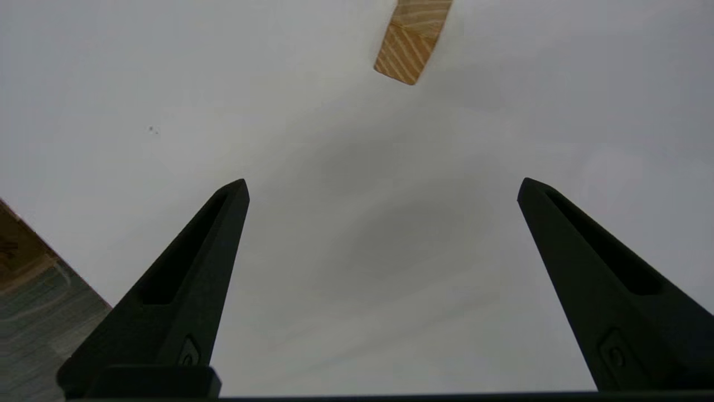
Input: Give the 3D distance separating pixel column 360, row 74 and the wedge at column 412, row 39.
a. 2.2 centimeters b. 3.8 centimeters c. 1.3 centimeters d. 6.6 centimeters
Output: b
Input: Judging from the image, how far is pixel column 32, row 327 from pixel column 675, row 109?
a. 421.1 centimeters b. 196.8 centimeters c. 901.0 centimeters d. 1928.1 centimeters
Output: b
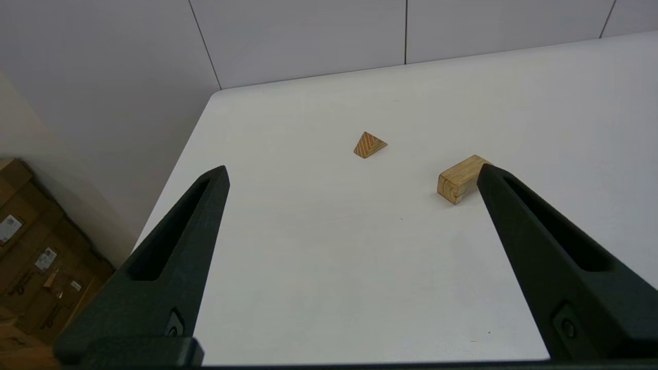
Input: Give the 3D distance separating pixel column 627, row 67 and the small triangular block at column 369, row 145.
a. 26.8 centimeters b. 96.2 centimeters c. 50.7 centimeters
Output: c
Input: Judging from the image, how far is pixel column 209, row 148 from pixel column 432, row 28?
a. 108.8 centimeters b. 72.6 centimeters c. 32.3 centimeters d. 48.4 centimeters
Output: d
